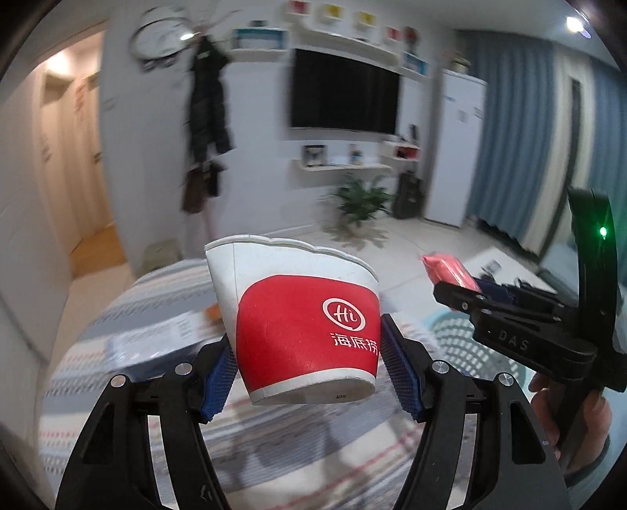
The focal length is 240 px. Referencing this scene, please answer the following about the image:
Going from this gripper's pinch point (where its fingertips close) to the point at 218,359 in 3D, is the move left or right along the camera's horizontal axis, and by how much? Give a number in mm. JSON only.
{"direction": "left", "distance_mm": 35}

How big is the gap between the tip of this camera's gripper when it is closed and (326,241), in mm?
1883

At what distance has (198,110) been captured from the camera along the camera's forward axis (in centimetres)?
87.7

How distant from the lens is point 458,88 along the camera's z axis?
159.1 cm

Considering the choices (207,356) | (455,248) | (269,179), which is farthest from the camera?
(455,248)

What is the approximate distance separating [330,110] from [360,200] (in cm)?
74.6

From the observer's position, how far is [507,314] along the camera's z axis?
0.10 meters

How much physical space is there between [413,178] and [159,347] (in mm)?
2584

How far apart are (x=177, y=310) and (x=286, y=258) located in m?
0.29

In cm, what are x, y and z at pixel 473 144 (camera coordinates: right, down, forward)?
(159.5, -115.7, 182.7)

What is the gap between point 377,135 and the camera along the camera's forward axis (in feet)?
6.36

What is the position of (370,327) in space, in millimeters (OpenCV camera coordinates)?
(23, 28, 96)

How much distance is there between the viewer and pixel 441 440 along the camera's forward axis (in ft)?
0.14

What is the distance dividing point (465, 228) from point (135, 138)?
10.570 feet

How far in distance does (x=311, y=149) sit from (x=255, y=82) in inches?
26.67

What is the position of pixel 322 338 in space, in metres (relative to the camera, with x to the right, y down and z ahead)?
(0.003, 0.028, 0.082)

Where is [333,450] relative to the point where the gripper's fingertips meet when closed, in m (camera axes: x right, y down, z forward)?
(0.019, 0.150, 0.049)

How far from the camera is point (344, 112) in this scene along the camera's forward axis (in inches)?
63.72

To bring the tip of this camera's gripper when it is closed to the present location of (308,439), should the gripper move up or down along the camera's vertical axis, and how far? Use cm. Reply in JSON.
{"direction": "down", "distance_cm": 14.1}

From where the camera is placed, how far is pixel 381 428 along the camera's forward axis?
0.20 m

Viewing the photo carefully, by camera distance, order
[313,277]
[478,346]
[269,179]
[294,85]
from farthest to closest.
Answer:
[269,179] → [294,85] → [478,346] → [313,277]

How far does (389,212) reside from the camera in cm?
247.5

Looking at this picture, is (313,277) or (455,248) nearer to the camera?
(313,277)

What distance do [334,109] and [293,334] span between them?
1.89m

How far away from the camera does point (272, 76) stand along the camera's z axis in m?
1.29

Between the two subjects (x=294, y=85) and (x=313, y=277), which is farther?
(x=294, y=85)
